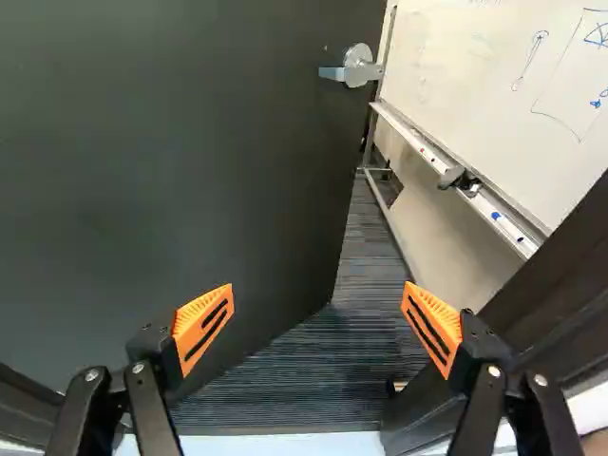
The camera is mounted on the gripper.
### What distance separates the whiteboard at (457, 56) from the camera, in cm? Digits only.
89.0

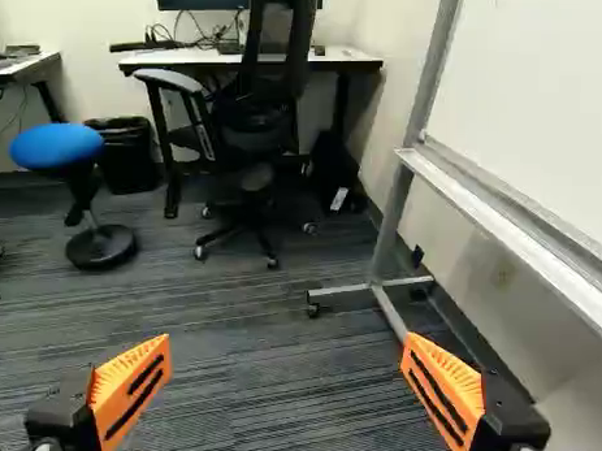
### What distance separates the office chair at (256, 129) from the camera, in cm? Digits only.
128.1

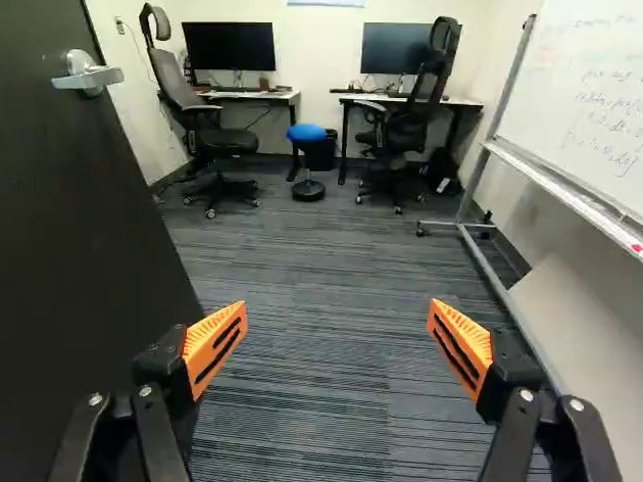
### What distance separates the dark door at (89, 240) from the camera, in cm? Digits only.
48.3

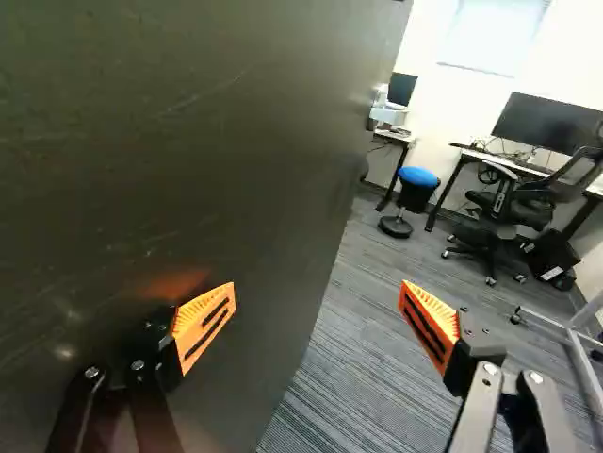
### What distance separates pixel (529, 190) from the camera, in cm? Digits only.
141.4

